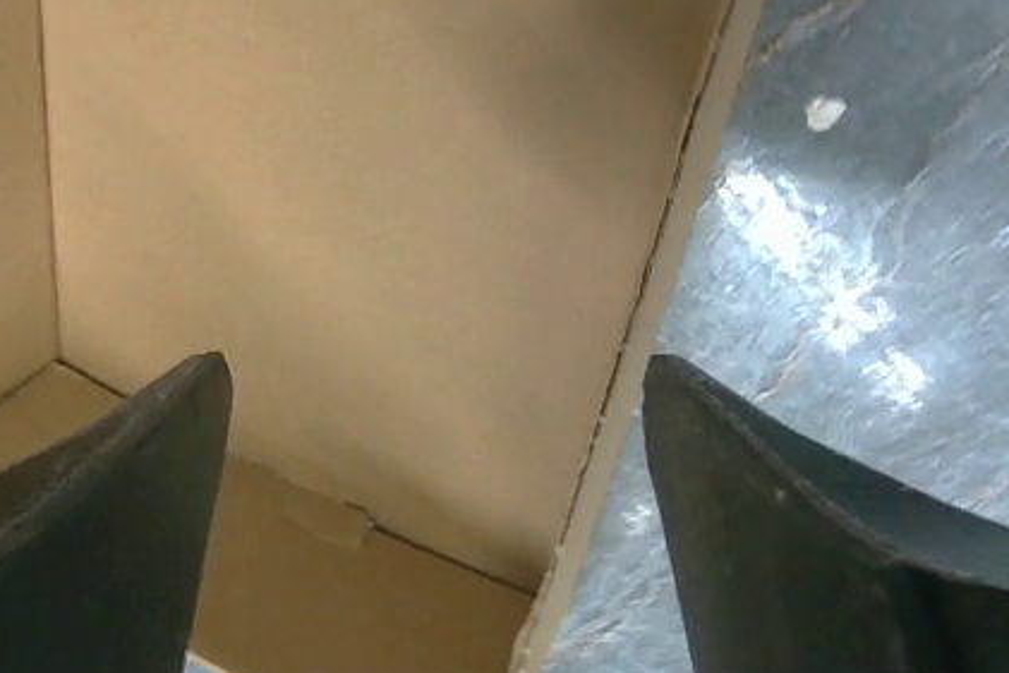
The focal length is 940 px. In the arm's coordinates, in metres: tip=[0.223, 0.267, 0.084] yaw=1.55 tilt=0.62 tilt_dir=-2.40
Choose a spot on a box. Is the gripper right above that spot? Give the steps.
Box: pixel (286, 17)
Where the gripper would land: (579, 219)
Error right in the picture ≈ -0.073 m
Error up in the picture ≈ 0.038 m
Picture right, in the arm's axes = (cos(yaw), sin(yaw)) = (cos(1.55), sin(1.55)) = (0.021, 1.000)
Picture up, in the arm's axes = (-sin(yaw), cos(yaw)) = (-1.000, 0.021)
Move = error right × picture right + error up × picture up = -0.073 × (0.021, 1.000) + 0.038 × (-1.000, 0.021) = (-0.040, -0.072) m
Target = tip + move = (0.223, 0.267) + (-0.040, -0.072) = (0.183, 0.195) m
Length of the move = √((-0.040)² + (-0.072)²) = 0.082 m
Lined up (within 0.02 m)? 0.082 ≥ 0.02, so no
